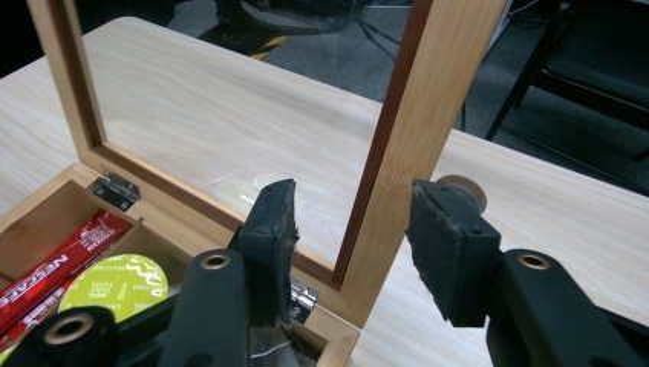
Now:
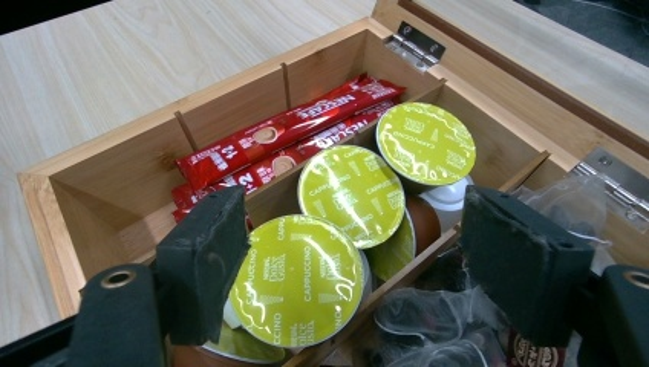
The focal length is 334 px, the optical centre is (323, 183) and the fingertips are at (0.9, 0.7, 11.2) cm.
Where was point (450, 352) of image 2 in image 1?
out of view
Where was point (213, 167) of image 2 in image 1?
out of view
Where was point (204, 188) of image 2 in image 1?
out of view
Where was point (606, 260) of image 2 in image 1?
[290, 359]
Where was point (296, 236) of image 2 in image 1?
out of view
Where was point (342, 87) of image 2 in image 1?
[73, 236]
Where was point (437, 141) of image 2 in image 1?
[124, 298]
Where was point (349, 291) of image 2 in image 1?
out of view
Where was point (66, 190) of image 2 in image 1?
out of view
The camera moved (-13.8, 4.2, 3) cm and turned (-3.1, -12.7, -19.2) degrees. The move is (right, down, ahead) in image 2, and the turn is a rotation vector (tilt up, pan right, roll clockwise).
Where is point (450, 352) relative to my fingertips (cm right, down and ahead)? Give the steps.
In image 1: out of view, so can't triangulate
Estimated depth ≈ 12.6 cm
Right of the camera = (x − centre x) × depth / focal length = (450 − 323) × 12.6 / 334 = 4.8 cm
Down from the camera = (y − centre y) × depth / focal length = (352 − 183) × 12.6 / 334 = 6.4 cm
Offset = (right, down, depth) − fingertips = (4.8, 6.4, 12.6) − (0.9, 0.7, 11.2) = (3.9, 5.7, 1.4) cm
Would the fingertips close on that exact spot? no
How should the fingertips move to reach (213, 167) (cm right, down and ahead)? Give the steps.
In image 1: out of view, so can't triangulate
Estimated depth ≈ 18.1 cm
Right of the camera = (x − centre x) × depth / focal length = (213 − 323) × 18.1 / 334 = -6.0 cm
Down from the camera = (y − centre y) × depth / focal length = (167 − 183) × 18.1 / 334 = -0.9 cm
Offset = (right, down, depth) − fingertips = (-6.0, -0.9, 18.1) − (0.9, 0.7, 11.2) = (-6.9, -1.6, 6.9) cm
Would the fingertips close on that exact spot? no
